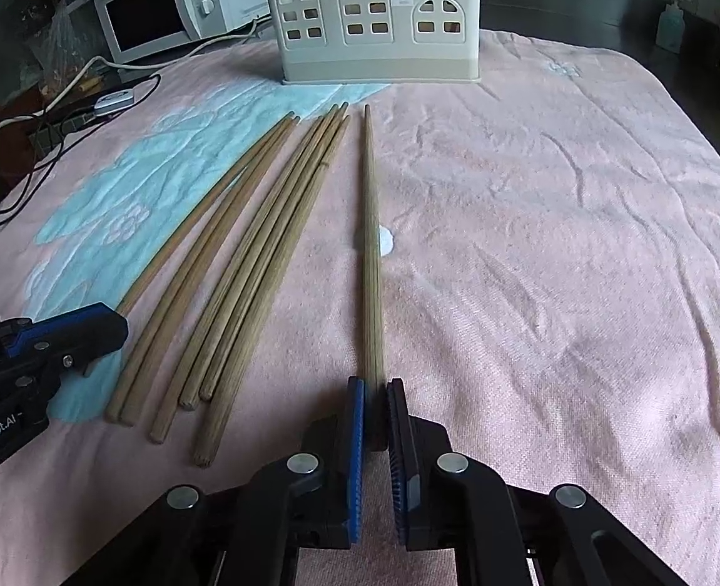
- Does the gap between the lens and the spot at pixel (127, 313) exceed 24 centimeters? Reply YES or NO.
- NO.
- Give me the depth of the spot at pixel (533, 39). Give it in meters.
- ~0.410 meters.
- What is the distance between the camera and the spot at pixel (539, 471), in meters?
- ~0.104 meters.
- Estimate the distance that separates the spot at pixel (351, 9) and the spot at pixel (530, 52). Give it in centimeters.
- ~23.6 centimeters.
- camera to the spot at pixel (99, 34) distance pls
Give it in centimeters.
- ~80.6 centimeters.
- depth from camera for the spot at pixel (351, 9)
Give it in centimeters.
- ~26.6 centimeters.
